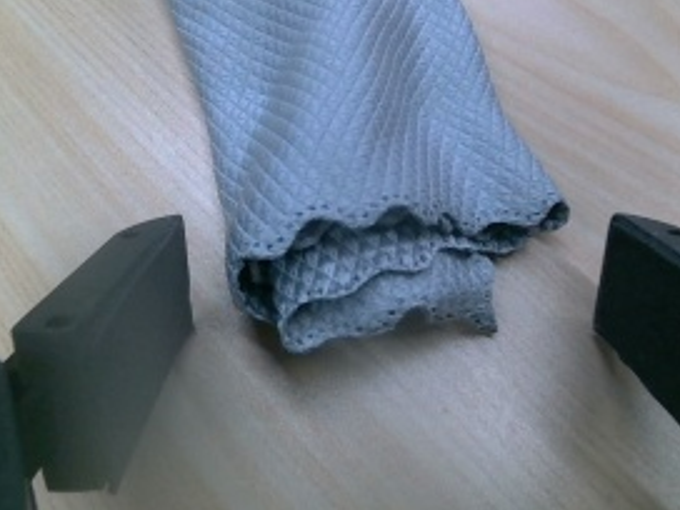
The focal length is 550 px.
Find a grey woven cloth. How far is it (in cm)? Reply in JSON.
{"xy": [386, 186], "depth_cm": 9.1}
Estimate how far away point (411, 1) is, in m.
0.136
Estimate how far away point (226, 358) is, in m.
0.103
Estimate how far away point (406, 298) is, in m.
0.090
